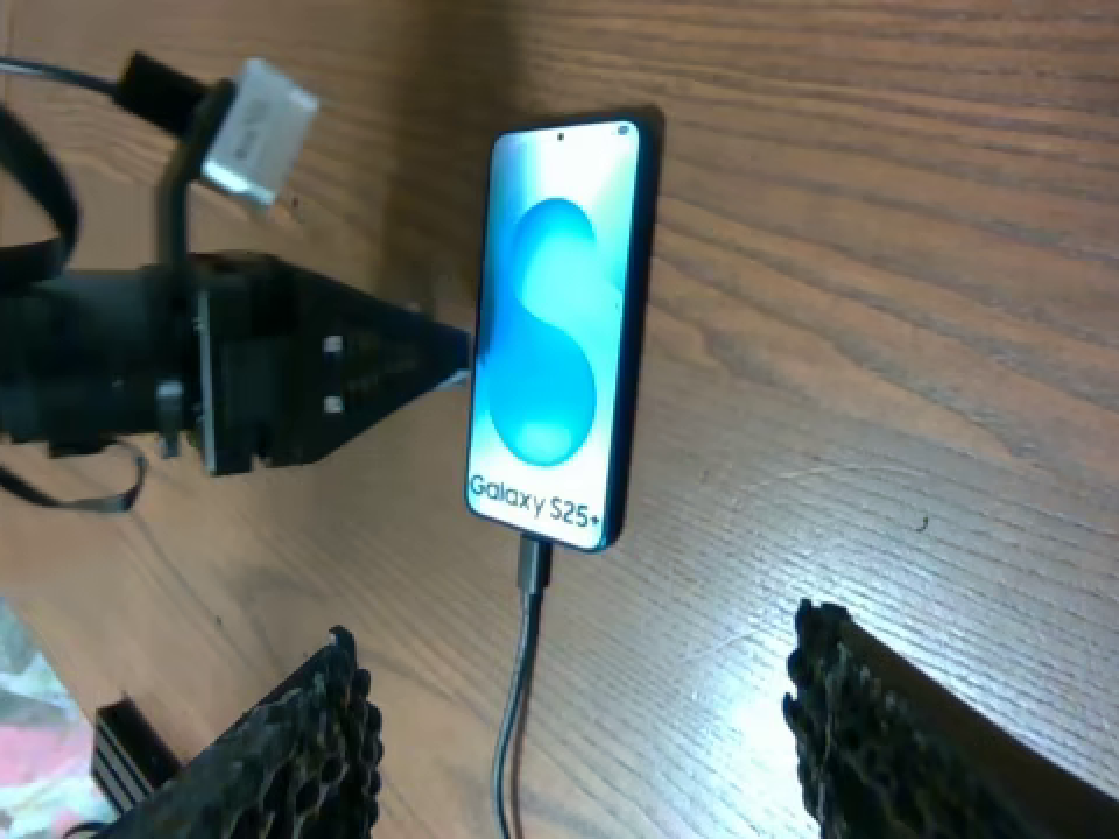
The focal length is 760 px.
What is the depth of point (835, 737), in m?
0.069
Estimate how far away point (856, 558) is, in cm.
22.8
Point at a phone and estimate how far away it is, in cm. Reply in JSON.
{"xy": [572, 199], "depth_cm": 27.6}
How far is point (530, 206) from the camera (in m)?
0.290
